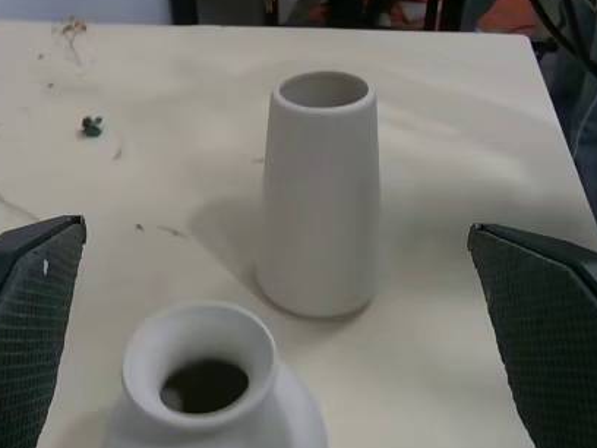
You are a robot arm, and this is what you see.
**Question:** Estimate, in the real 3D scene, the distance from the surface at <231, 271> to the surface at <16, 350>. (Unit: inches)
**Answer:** 11.9

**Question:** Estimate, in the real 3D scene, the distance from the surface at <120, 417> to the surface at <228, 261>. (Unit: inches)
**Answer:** 8.2

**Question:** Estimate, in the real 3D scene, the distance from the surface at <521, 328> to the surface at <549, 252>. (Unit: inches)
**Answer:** 0.5

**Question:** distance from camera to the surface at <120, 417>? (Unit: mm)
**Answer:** 173

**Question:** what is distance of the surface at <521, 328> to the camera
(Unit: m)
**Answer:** 0.092

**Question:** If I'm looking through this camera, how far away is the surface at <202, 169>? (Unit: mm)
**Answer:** 467

